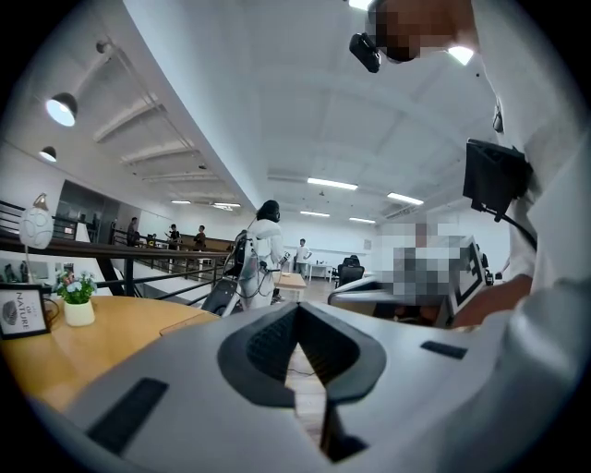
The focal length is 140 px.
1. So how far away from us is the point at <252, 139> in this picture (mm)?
about 2130 millimetres
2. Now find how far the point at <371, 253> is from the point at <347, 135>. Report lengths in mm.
about 4305 millimetres
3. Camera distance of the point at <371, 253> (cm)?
about 502.7 centimetres
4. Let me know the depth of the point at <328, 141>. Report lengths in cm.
about 247.8 centimetres
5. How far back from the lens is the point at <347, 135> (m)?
about 2.252 metres
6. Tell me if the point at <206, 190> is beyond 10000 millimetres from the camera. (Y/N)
N
